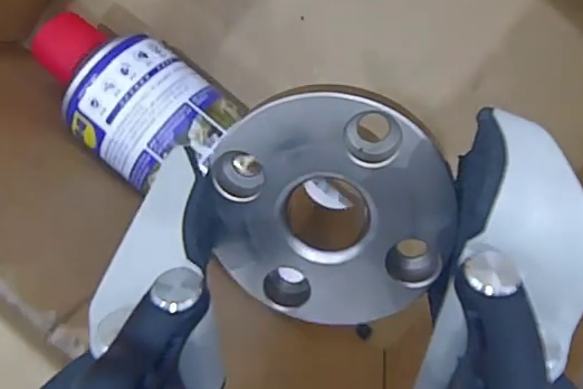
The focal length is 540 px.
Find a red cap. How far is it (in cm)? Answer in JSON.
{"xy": [67, 41], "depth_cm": 26.2}
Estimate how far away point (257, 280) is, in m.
0.121
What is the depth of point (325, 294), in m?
0.121
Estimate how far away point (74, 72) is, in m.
0.253
